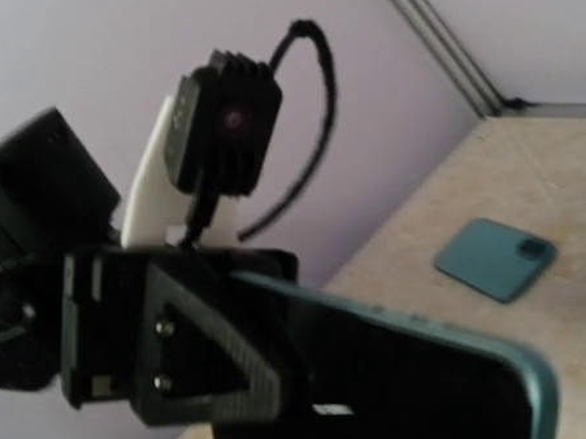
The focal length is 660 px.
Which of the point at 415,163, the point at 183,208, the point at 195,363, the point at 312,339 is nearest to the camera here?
the point at 312,339

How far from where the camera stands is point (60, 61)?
2.483 ft

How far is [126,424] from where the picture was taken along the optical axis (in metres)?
0.842

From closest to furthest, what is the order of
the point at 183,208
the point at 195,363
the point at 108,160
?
the point at 195,363
the point at 183,208
the point at 108,160

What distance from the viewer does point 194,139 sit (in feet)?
0.797

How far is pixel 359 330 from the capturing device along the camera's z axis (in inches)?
7.00

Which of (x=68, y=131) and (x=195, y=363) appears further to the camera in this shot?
(x=68, y=131)

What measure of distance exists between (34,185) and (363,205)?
25.36 inches

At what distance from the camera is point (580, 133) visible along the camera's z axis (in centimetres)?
67.3

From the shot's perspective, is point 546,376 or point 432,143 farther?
point 432,143

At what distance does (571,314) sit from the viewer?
490 millimetres

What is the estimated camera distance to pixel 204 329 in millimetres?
224

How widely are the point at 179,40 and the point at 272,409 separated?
67.1 centimetres

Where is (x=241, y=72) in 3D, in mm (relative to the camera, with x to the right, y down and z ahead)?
(-19, -54, 240)

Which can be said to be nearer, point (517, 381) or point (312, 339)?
point (517, 381)

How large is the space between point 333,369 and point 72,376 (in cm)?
11.4

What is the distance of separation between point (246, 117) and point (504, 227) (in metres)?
0.449

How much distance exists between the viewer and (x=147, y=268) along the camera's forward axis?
245 mm

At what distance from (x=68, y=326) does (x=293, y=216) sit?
2.059 ft

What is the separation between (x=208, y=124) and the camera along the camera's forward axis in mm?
243

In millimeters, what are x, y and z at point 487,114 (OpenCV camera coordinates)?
(280, -151, 922)

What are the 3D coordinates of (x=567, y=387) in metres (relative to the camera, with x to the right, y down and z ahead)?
(0.194, 0.120, 0.439)

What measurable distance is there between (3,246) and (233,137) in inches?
5.92
